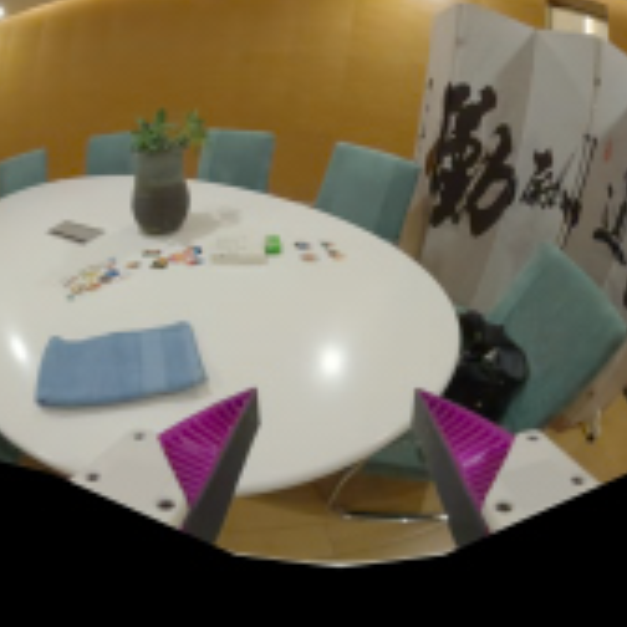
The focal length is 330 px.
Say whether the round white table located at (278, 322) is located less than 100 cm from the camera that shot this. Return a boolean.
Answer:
true
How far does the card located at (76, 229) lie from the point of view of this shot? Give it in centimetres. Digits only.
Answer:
94.2
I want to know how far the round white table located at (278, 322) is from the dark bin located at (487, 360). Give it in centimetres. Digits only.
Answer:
53.5
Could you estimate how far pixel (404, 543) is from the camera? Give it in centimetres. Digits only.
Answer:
99.8
